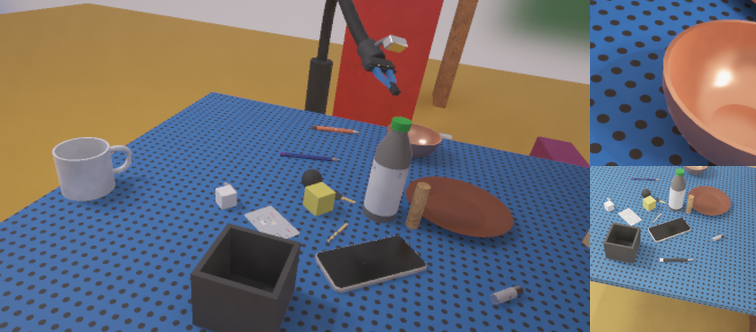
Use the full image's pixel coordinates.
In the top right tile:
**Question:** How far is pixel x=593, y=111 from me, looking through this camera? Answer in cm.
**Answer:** 26.3

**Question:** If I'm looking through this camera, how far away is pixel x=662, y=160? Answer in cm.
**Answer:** 24.2

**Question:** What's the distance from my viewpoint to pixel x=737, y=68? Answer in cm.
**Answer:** 29.2

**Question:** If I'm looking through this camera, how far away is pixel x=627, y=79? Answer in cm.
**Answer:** 29.1

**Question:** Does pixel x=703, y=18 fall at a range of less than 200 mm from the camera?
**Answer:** no

